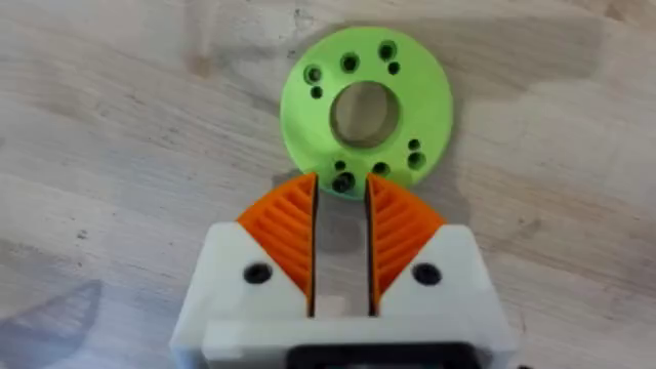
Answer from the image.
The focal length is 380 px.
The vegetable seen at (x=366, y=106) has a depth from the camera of 0.215 m.
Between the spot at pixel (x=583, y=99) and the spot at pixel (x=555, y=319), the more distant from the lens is the spot at pixel (x=555, y=319).
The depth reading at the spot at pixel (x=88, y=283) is 0.251 m.
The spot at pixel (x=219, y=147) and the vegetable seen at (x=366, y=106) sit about 0.090 m from each other.
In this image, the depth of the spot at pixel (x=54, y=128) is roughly 0.225 m.
